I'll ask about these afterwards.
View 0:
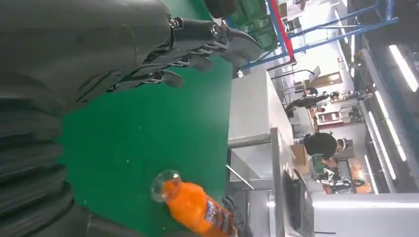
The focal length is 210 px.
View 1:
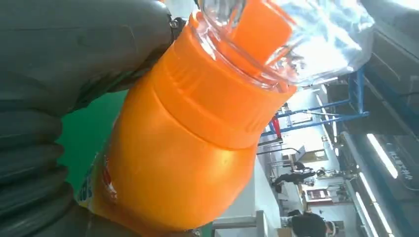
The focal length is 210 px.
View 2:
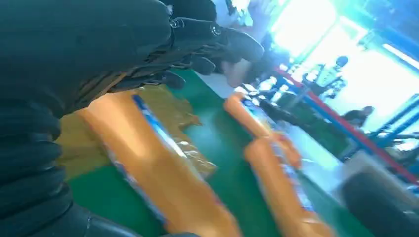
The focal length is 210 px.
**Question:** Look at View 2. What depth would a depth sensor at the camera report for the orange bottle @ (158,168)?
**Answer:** 0.250 m.

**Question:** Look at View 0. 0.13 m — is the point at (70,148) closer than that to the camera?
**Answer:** No.

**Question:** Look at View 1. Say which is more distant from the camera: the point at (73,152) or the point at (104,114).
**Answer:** The point at (104,114).

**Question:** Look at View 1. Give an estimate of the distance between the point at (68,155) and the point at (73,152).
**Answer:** 0.010 m.

